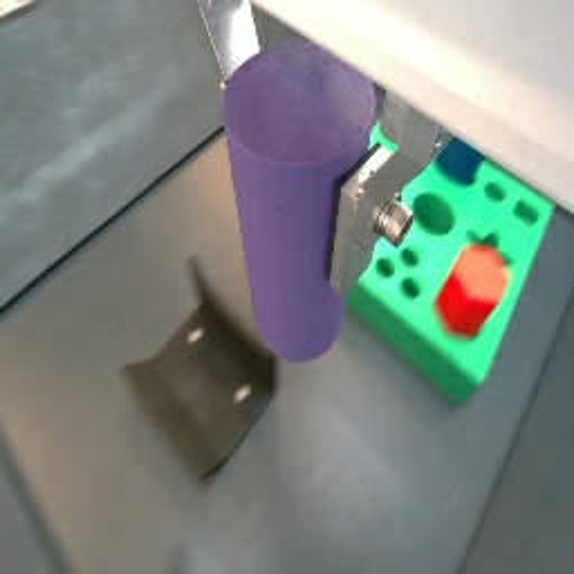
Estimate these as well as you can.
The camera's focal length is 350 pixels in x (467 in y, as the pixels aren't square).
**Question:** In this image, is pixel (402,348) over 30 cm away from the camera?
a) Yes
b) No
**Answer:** a)

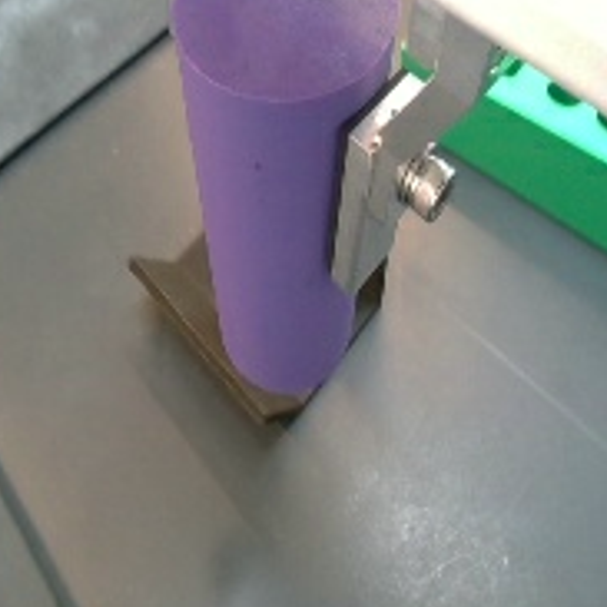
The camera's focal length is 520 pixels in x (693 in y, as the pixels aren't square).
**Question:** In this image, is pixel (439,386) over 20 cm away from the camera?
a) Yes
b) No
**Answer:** a)

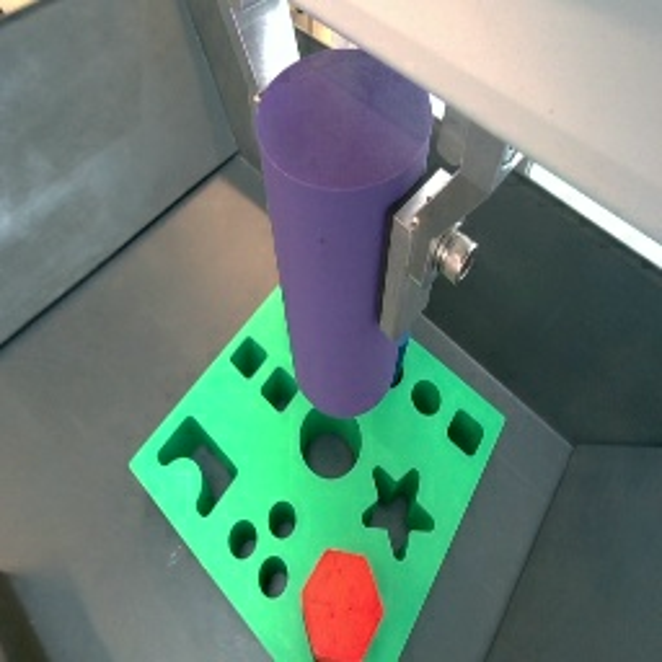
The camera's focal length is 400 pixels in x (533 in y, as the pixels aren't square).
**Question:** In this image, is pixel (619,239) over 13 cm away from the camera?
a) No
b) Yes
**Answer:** b)

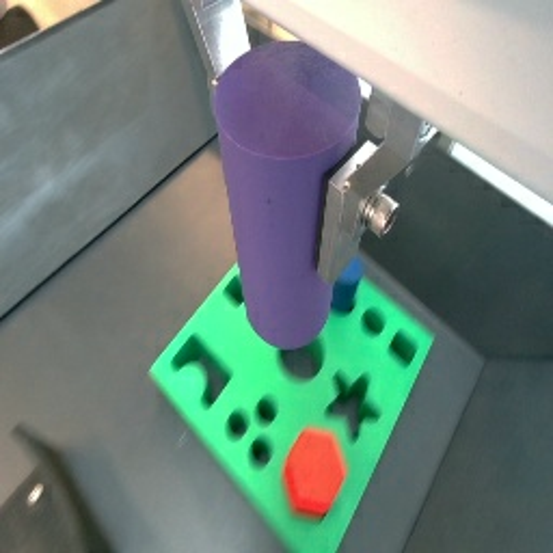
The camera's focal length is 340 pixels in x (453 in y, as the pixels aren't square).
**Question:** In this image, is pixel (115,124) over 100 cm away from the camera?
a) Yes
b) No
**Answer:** b)

